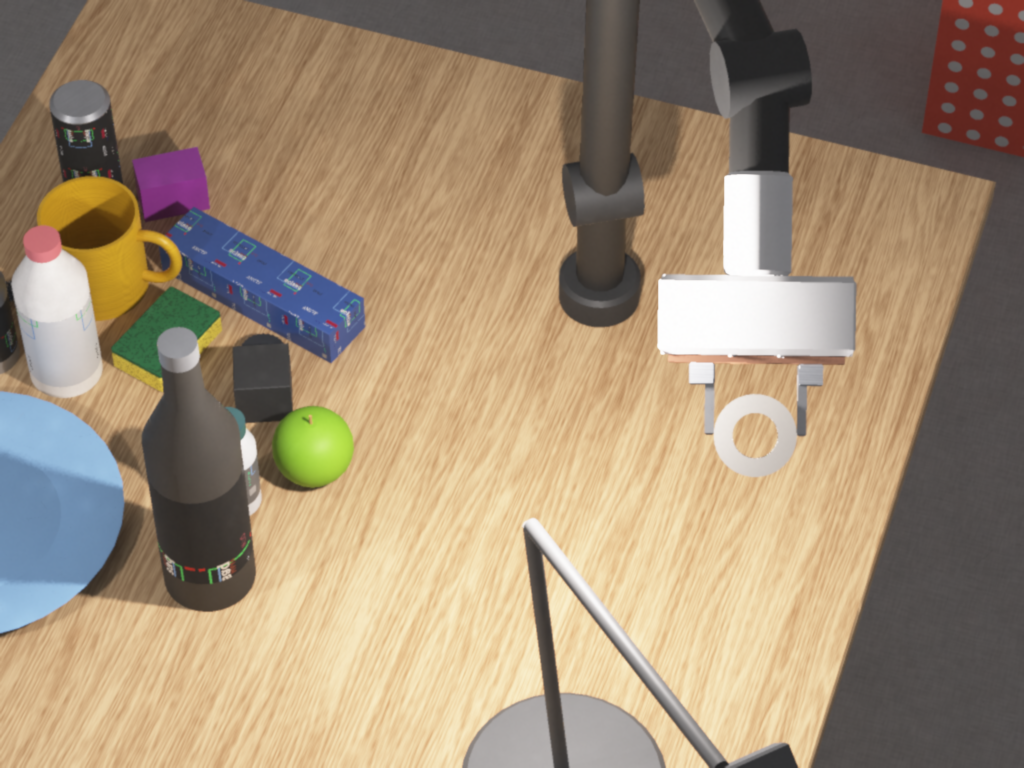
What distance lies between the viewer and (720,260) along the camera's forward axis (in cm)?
263.4

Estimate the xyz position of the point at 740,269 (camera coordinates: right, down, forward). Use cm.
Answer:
(15.9, -8.0, 204.9)

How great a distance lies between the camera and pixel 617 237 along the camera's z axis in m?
2.516

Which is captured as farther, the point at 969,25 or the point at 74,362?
the point at 969,25

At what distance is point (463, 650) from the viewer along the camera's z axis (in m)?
2.376

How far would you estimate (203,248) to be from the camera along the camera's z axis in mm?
2589

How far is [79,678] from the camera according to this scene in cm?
236.0

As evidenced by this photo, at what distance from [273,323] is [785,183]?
66.1cm

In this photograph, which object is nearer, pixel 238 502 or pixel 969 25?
pixel 238 502

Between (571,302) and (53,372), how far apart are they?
45.1 cm

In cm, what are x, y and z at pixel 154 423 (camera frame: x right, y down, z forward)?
(-27.3, 3.0, 225.0)

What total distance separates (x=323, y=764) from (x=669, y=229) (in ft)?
2.066

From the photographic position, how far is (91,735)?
2.327 m

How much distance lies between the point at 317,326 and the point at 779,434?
1.967ft

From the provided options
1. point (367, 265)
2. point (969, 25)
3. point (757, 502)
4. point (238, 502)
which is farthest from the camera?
point (969, 25)

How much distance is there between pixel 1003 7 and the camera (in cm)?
340.2

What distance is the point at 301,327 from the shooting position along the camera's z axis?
2548 mm
